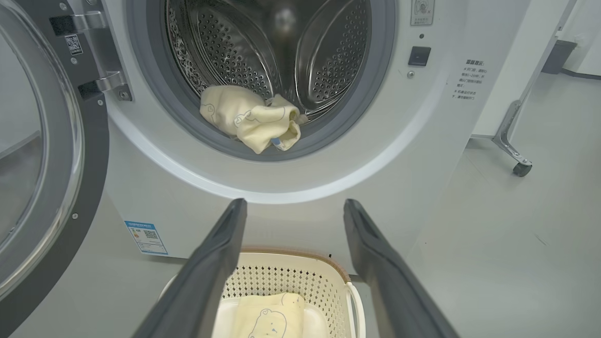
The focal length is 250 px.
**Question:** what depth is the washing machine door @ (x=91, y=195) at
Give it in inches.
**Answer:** 12.2 in.

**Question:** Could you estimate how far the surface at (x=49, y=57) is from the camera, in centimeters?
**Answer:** 23.9 cm or so.

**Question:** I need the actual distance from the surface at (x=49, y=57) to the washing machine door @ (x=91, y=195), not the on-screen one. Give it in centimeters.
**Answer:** Somewhere around 16.5 cm.

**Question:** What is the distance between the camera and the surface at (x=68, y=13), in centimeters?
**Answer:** Roughly 25.6 cm from the viewpoint.

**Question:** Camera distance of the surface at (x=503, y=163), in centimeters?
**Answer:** 101.8 cm or so.

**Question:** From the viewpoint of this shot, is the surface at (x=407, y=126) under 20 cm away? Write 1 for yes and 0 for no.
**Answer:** 0

